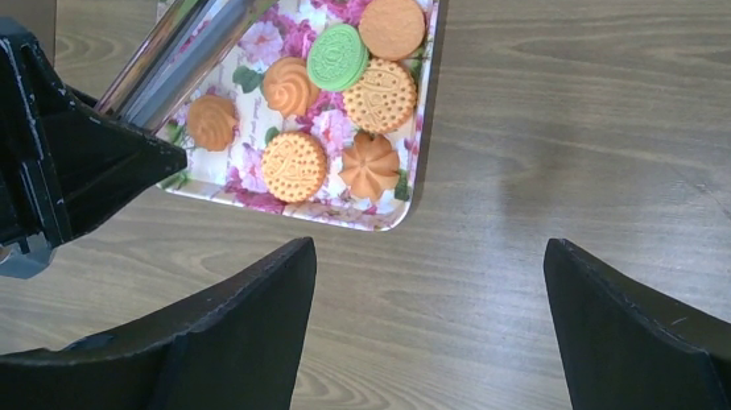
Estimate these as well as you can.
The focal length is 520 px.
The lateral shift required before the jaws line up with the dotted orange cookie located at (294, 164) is 8.8 cm left.
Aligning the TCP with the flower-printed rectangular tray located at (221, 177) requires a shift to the left.
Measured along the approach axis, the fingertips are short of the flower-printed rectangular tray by 17.0 cm.
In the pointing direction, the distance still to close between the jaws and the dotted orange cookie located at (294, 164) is 15.5 cm.
